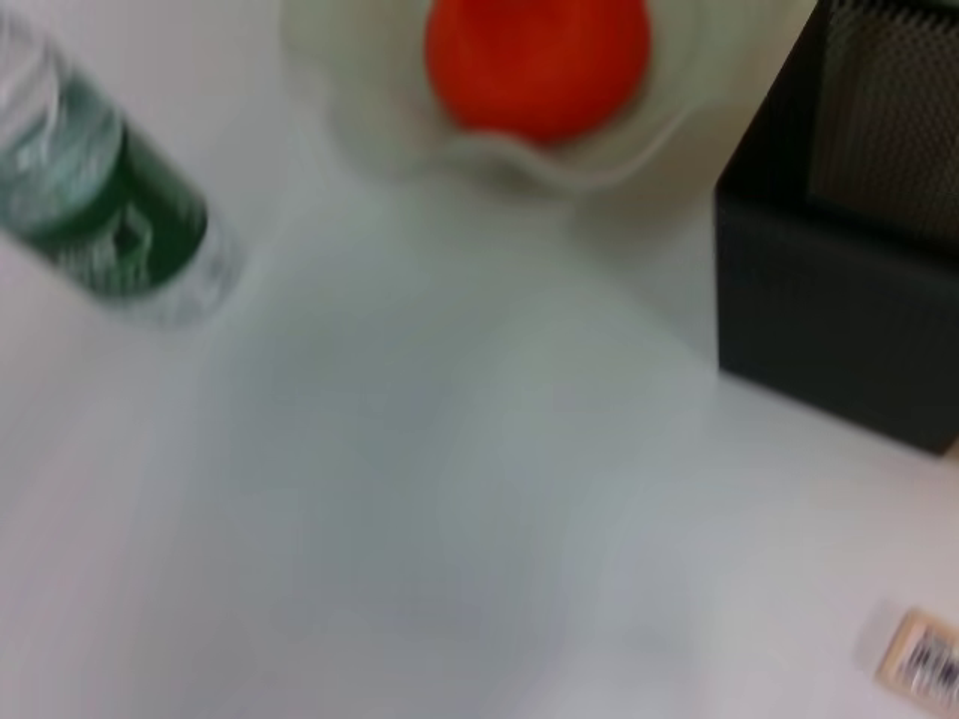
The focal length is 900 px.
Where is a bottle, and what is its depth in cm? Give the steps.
Pixel: (113, 204)
Opposite edges: (20, 241), (135, 129)
Apparent size = √((135 − 20)² + (241 − 129)²) = 161 px
Actual size ≈ 5.5 cm
Depth = focal length × actual size ÷ apparent size = 900 × 5.5 ÷ 161 = 30.7 cm
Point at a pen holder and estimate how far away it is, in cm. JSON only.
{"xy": [854, 255], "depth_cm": 20.1}
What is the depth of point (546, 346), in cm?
33.1
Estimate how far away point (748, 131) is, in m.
0.22
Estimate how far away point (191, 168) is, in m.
0.41
